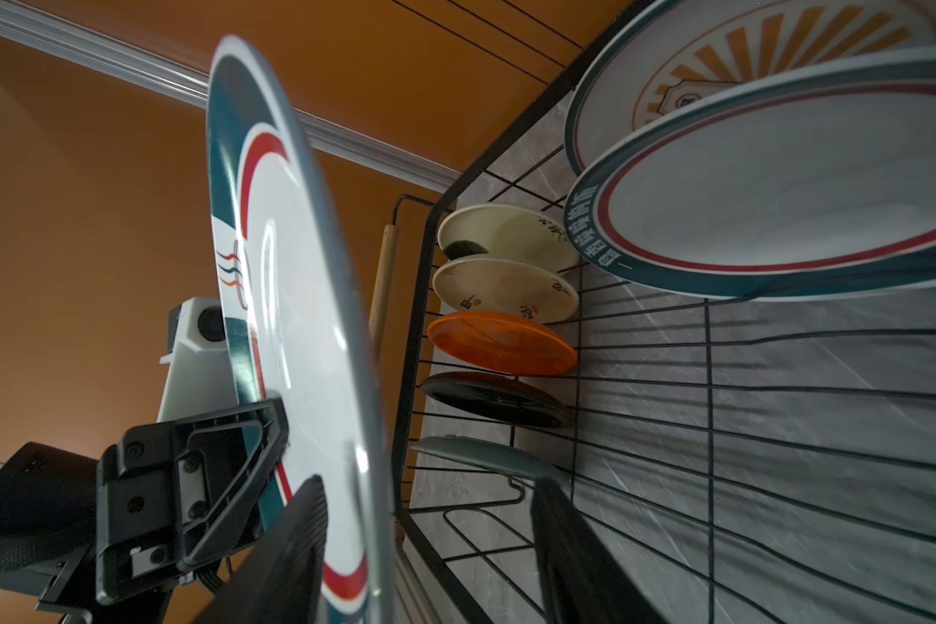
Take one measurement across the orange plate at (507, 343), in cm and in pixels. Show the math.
Real size ≈ 14.2 cm
Edges: (428, 327), (576, 357)
Size in the image = √((576 - 428)² + (357 - 327)²) = 151 px
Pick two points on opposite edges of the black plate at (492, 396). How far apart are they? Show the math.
Real size ≈ 13.8 cm
Edges: (426, 379), (573, 417)
Size in the image = √((573 - 426)² + (417 - 379)²) = 152 px
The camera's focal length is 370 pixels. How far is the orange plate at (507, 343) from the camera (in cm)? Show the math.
Depth = focal length · real size / size in the image = 370 · 14.2 / 151 = 34.8 cm
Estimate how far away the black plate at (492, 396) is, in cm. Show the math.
Depth = focal length · real size / size in the image = 370 · 13.8 / 152 = 33.6 cm
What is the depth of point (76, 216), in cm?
59.5
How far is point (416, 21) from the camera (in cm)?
47.9
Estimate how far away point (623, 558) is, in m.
0.292
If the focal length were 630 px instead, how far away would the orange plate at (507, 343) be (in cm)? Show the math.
Depth = focal length · real size / size in the image = 630 · 14.2 / 151 = 59.2 cm
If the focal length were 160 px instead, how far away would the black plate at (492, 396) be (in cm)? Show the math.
Depth = focal length · real size / size in the image = 160 · 13.8 / 152 = 14.5 cm
